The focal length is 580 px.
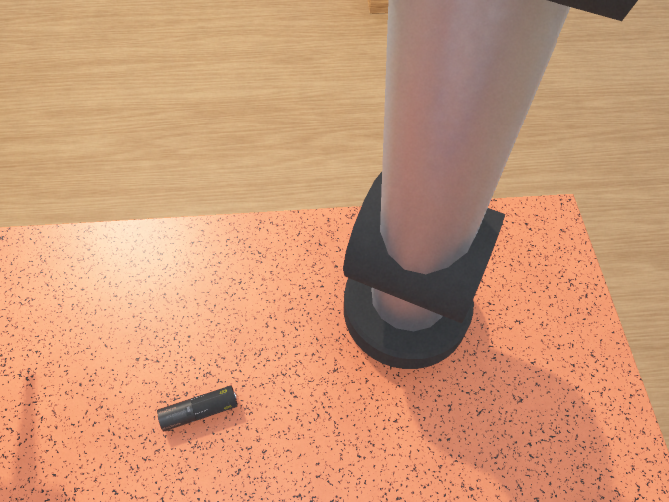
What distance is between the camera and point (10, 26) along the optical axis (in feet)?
6.12

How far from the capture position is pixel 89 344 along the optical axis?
1.919 ft

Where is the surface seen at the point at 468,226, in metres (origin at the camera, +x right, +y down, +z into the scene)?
(0.089, -0.016, 0.385)

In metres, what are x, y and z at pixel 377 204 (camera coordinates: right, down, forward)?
(0.034, -0.037, 0.461)

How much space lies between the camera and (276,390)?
562 mm

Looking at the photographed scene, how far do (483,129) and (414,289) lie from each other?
212 mm

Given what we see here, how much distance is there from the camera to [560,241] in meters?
0.66

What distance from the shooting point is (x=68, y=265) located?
0.63 metres

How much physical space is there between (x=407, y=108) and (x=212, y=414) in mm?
372

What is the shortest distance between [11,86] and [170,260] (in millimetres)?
1427

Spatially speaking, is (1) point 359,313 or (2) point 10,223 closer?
(1) point 359,313

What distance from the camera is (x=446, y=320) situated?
0.57 m

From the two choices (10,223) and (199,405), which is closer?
(199,405)

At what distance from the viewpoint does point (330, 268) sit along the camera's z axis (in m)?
0.63

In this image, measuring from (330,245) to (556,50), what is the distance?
1.53m

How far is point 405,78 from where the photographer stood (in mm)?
260

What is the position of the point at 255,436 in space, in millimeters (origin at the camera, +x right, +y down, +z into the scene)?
(-73, 172, 540)

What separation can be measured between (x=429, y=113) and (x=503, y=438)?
0.38 metres

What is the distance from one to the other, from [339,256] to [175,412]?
0.772ft

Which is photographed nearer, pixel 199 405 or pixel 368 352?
pixel 199 405

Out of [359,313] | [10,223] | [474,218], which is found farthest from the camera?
[10,223]

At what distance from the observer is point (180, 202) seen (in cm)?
151.3

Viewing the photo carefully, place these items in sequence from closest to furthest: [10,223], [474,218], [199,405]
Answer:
[474,218] < [199,405] < [10,223]
